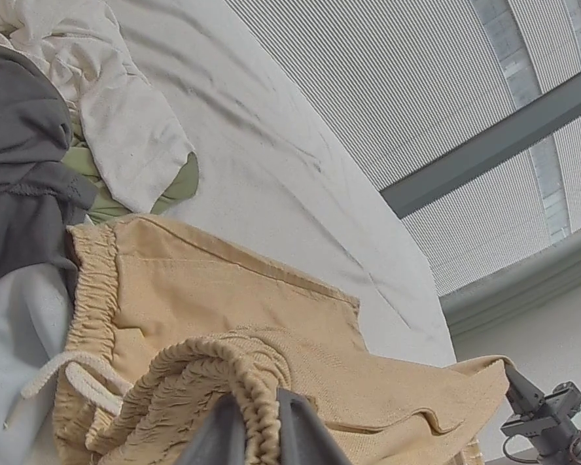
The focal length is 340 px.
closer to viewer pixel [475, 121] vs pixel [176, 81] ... pixel [176, 81]
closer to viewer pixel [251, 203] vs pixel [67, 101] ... pixel [67, 101]
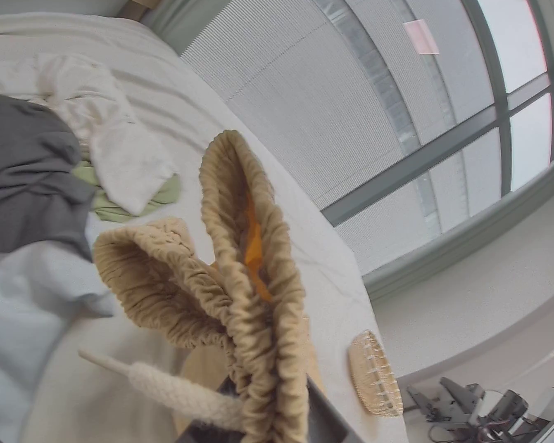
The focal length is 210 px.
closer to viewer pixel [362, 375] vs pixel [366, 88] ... pixel [362, 375]
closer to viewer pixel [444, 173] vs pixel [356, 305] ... pixel [356, 305]
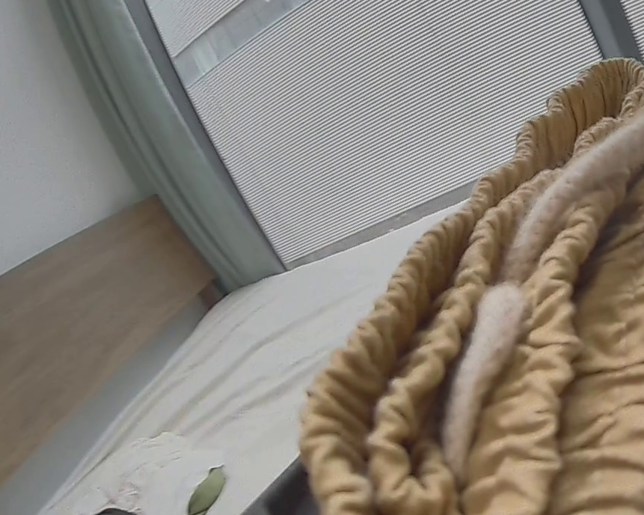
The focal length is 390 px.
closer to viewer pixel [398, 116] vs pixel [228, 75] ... pixel [398, 116]
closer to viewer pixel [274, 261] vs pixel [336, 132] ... pixel [336, 132]
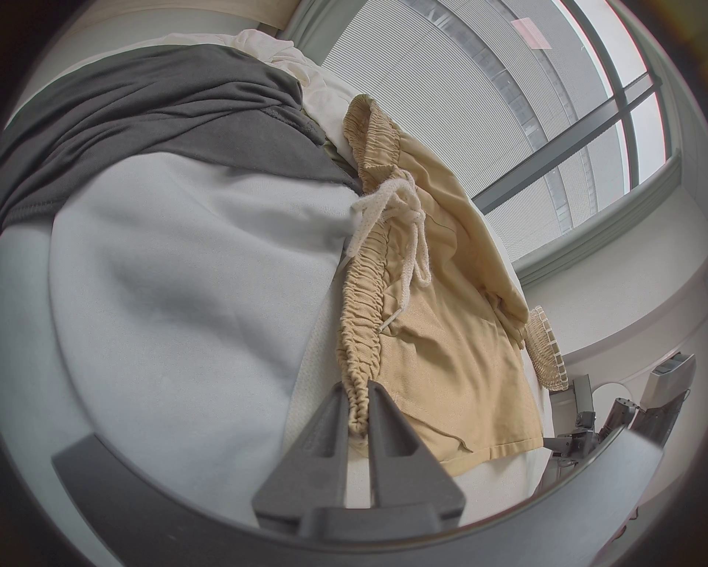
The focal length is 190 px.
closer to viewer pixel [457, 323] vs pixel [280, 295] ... pixel [280, 295]
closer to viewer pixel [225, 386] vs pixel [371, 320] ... pixel [225, 386]
